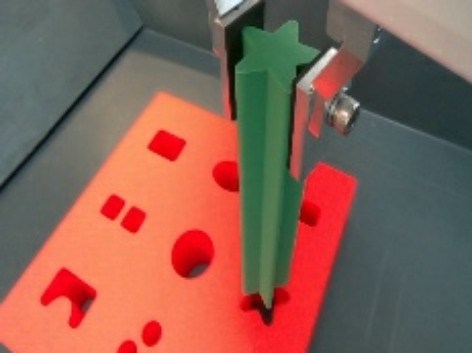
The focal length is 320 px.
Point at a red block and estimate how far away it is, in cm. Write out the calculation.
Location: (142, 331)
Endpoints: (55, 231), (308, 346)
Span in pixels = sqrt((308 - 55)^2 + (346 - 231)^2) = 278 px
Actual span ≈ 22.7 cm
Depth = focal length * actual span / span in pixels = 320 * 22.7 / 278 = 26.1 cm
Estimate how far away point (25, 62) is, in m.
0.391
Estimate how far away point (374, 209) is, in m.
0.338
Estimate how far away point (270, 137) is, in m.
0.136
